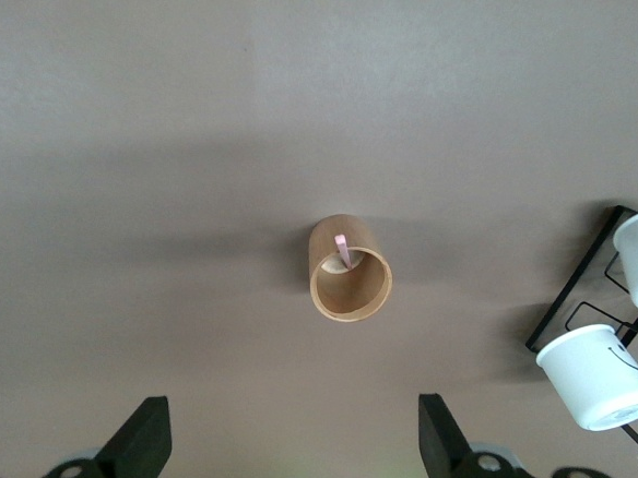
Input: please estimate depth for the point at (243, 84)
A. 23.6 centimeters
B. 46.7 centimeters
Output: B
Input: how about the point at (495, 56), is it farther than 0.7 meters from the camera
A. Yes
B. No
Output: B
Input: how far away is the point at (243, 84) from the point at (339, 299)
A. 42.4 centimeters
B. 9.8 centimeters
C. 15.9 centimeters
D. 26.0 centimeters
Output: D
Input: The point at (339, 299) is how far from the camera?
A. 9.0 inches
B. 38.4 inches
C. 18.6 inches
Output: C
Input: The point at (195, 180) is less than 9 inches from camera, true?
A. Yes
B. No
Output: B
